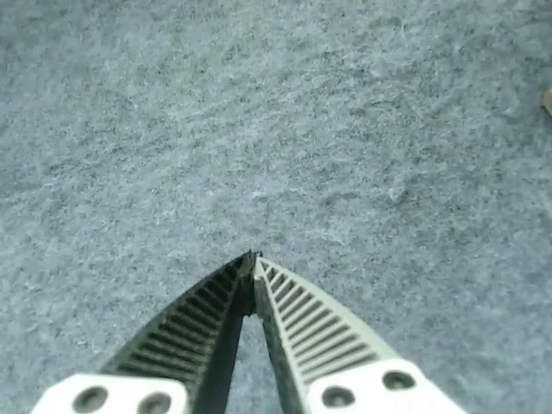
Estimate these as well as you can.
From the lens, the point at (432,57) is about 15.9 centimeters away.
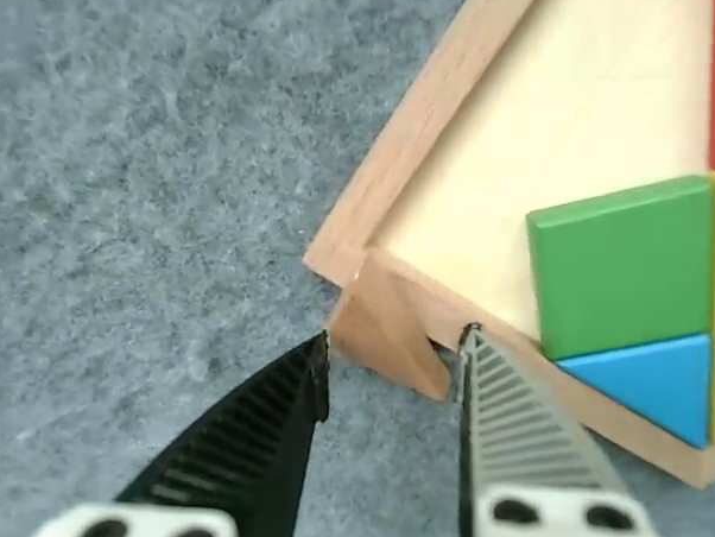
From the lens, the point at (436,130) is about 10.8 centimeters away.
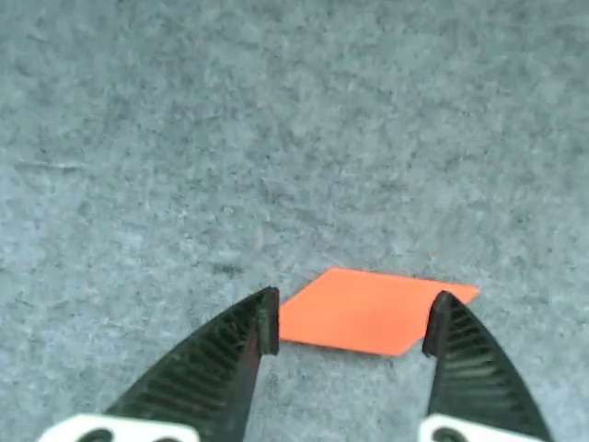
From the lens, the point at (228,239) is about 14.7 centimeters away.
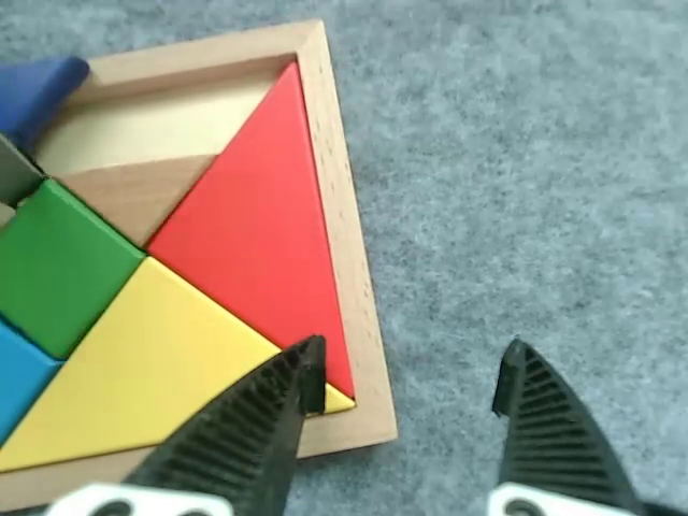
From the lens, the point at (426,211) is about 14.5 centimeters away.
